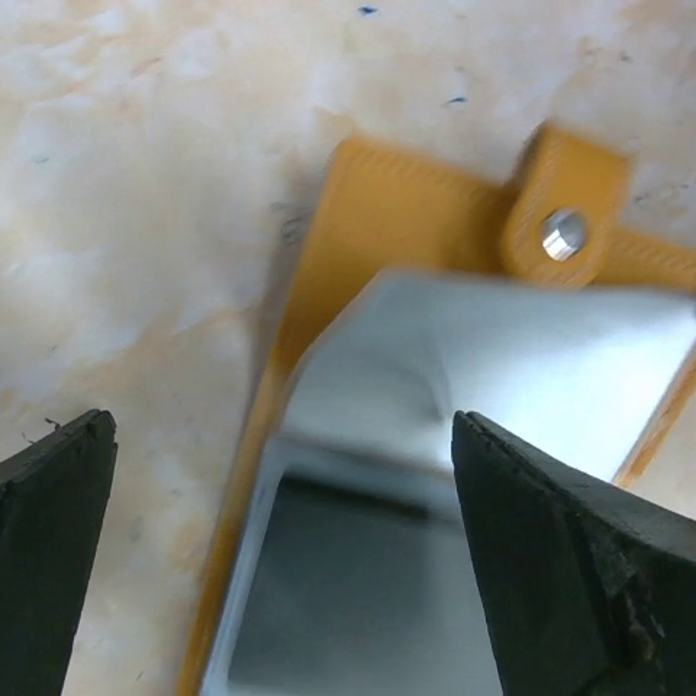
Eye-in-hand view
Question: Moving the silvery credit cards @ (514,364) toward the card holder @ (383,218): up or down, as seen in the picture?
Answer: Up

Question: Moving the silvery credit cards @ (514,364) horizontally to reach the card holder @ (383,218): right or left?
Answer: Left

